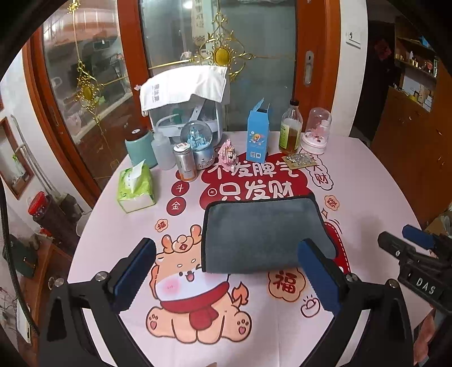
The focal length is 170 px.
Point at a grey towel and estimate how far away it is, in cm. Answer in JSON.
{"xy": [260, 234], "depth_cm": 37.4}
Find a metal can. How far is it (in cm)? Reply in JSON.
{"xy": [185, 163], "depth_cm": 47.3}
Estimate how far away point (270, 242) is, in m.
0.357
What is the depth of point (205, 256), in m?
0.327
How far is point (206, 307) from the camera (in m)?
0.281
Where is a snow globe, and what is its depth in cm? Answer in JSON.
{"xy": [197, 144], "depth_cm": 51.3}
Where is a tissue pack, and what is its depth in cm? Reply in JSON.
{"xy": [135, 186], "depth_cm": 42.4}
